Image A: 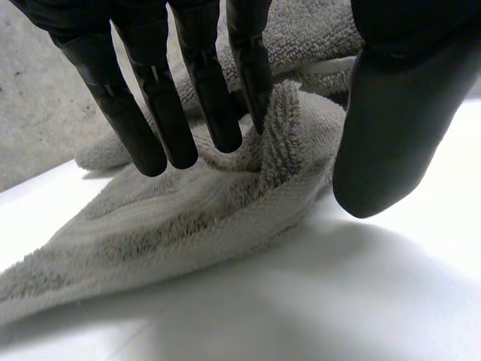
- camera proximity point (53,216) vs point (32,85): Point (53,216).
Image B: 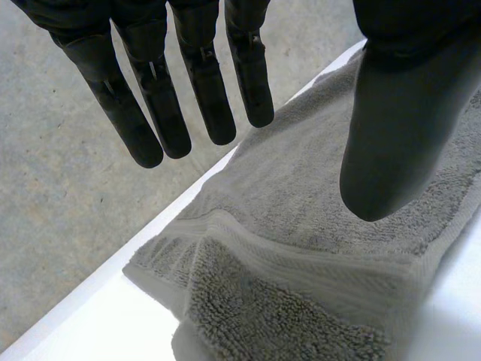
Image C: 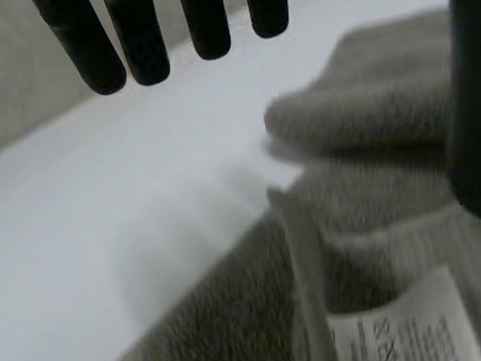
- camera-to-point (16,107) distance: 58.2 centimetres.
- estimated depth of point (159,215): 36.1 centimetres.
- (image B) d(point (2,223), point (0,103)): 21.2 centimetres.
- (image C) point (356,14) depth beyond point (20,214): 8.1 centimetres.
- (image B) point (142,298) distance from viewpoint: 37.5 centimetres.
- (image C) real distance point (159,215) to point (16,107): 33.9 centimetres.
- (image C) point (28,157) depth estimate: 53.6 centimetres.
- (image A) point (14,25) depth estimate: 49.3 centimetres.
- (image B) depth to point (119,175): 61.1 centimetres.
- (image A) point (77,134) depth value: 57.2 centimetres.
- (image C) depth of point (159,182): 39.7 centimetres.
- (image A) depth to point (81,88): 56.9 centimetres.
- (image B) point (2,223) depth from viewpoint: 51.4 centimetres.
